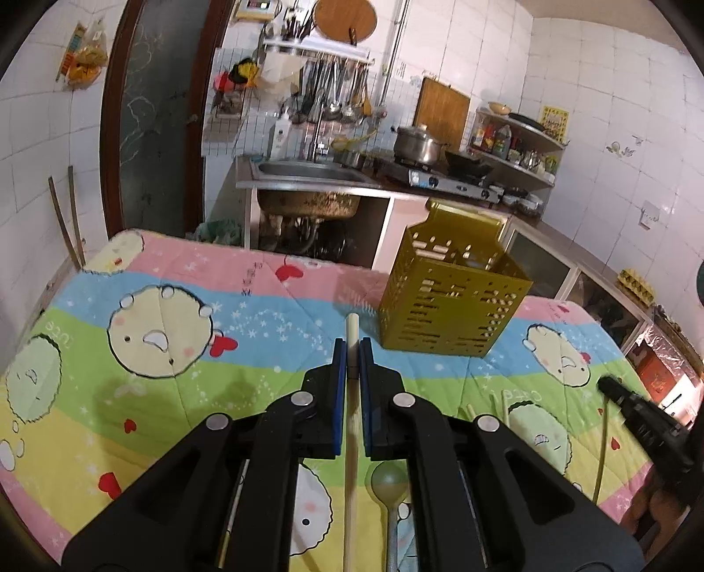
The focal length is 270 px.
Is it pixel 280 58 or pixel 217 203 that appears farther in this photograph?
pixel 217 203

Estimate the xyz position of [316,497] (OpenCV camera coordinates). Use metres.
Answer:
(-0.028, 0.168, 0.159)

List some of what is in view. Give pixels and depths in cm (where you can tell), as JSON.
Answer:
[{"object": "slotted yellow plastic basket", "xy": [452, 303], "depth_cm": 28.0}, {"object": "smooth pale wooden chopstick", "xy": [351, 440]}]

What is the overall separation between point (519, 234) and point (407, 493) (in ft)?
5.429

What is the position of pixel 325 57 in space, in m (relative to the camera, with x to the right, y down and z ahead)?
(-0.137, -1.140, 1.041)

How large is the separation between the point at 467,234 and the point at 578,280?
1.338 meters

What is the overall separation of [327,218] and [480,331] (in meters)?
0.911

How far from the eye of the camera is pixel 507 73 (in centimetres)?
146.4

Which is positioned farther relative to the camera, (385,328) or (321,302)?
(321,302)

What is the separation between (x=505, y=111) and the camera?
145.8 cm

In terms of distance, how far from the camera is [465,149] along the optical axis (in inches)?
67.74

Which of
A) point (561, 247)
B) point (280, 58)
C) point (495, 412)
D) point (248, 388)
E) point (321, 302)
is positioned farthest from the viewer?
point (561, 247)

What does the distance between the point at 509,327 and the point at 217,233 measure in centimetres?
135.5

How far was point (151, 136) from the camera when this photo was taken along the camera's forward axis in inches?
38.49

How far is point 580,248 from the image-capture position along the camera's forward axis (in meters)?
1.373

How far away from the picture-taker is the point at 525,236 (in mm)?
1381

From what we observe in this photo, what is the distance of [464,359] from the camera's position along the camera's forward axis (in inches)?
12.82

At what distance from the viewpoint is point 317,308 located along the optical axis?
34.5cm
